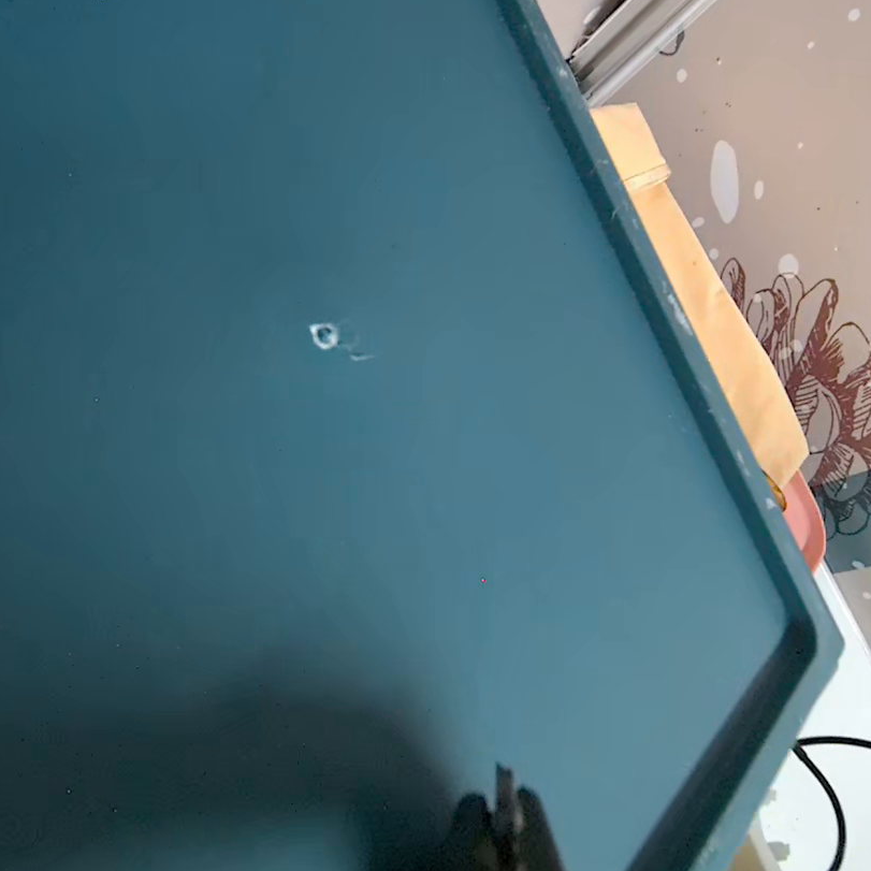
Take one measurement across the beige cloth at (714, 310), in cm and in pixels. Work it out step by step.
Real size ≈ 31.8 cm
Edge pixels: (614, 106), (794, 473)
Size in the image = √((794 - 614)² + (473 - 106)²) = 409 px
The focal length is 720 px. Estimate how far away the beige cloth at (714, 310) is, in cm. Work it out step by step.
Depth = focal length × real size / size in the image = 720 × 31.8 / 409 = 56.0 cm
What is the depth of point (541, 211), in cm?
15.3
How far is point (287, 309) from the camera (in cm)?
10.6
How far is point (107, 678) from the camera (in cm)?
7.4
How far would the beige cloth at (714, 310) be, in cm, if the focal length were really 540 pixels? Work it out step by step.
Depth = focal length × real size / size in the image = 540 × 31.8 / 409 = 42.0 cm
